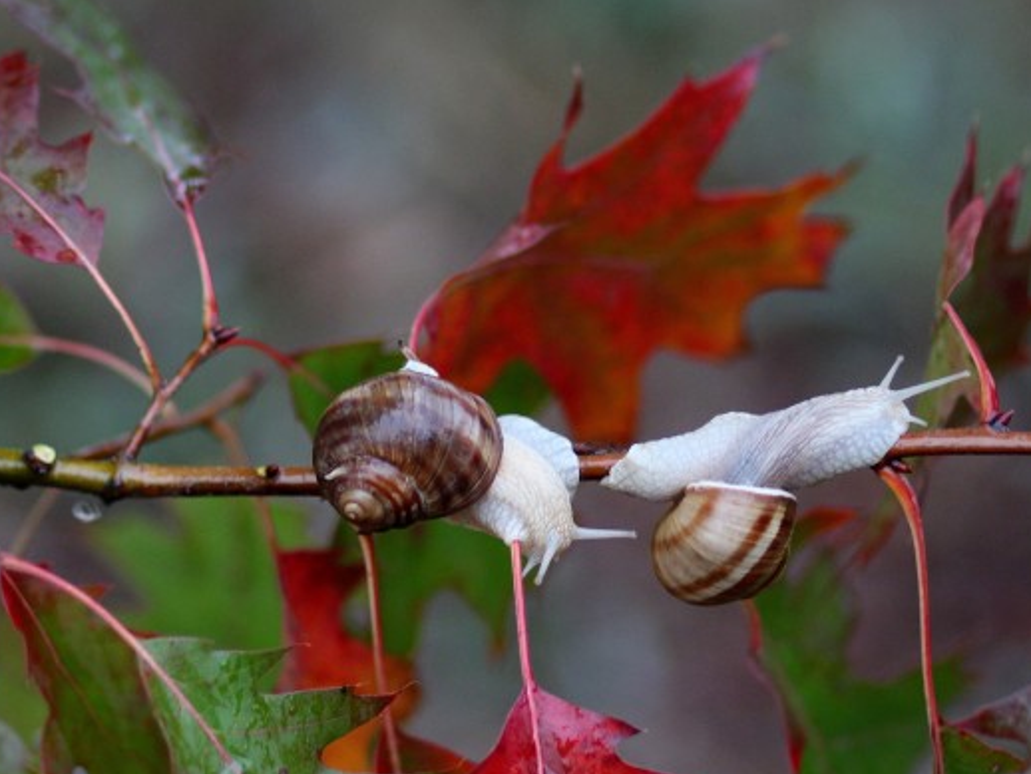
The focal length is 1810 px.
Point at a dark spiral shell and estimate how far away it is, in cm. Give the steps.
Position in the image: (405, 450)
Edge pixels: (315, 468), (498, 430)
Span in the image = √((498 - 315)² + (468 - 430)²) = 187 px
True span ≈ 3.3 cm
Depth = focal length × true span / span in the image = 1810 × 3.3 / 187 = 31.9 cm
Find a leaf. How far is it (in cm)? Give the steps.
Position in the image: (627, 261)
Edge pixels: (448, 377), (842, 178)
Span in the image = √((842 - 448)² + (377 - 178)²) = 441 px
True span ≈ 10.1 cm
Depth = focal length × true span / span in the image = 1810 × 10.1 / 441 = 41.5 cm
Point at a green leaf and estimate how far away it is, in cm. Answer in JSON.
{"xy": [838, 743], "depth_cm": 41.8}
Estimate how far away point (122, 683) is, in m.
0.318
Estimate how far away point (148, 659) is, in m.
0.310
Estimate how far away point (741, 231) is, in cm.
41.5
